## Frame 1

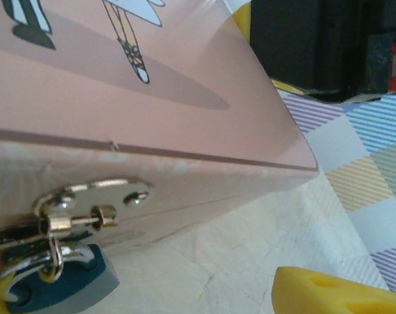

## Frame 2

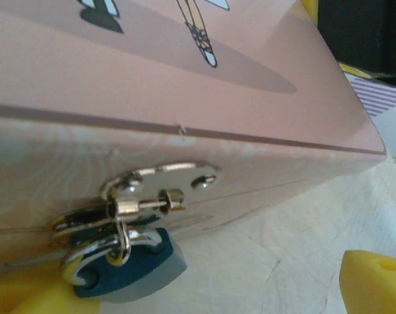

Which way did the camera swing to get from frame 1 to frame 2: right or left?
left

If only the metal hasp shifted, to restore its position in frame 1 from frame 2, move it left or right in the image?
left

